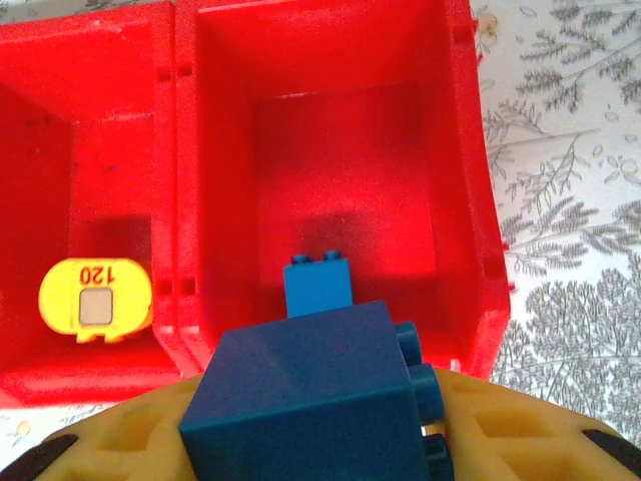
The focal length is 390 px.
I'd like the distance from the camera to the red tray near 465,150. roughly 14.3 cm
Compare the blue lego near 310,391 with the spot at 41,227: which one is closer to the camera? the blue lego near 310,391
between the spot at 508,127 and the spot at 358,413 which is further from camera the spot at 508,127
